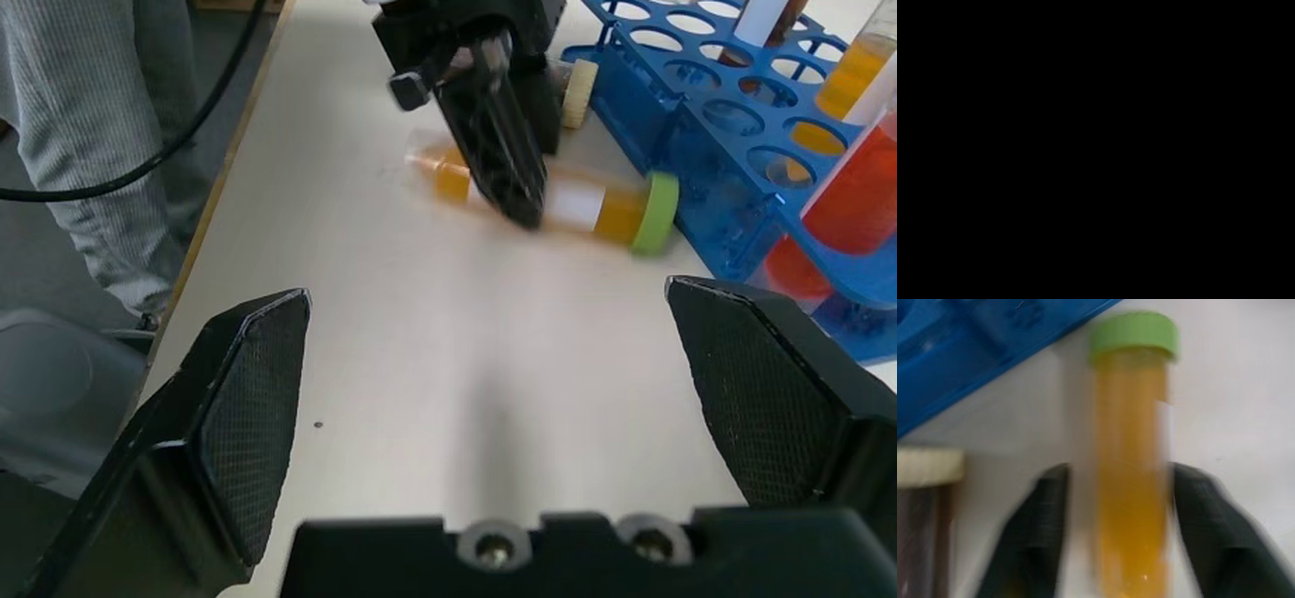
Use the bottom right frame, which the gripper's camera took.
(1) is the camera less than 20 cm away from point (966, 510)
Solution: Yes.
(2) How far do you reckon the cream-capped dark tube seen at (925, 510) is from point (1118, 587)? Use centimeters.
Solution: 8.0 cm.
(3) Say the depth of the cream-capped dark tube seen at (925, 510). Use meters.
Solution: 0.096 m.
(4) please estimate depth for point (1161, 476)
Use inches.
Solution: 3.6 in.
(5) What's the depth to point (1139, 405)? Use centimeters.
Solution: 8.8 cm.
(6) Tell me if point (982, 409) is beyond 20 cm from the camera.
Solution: No.
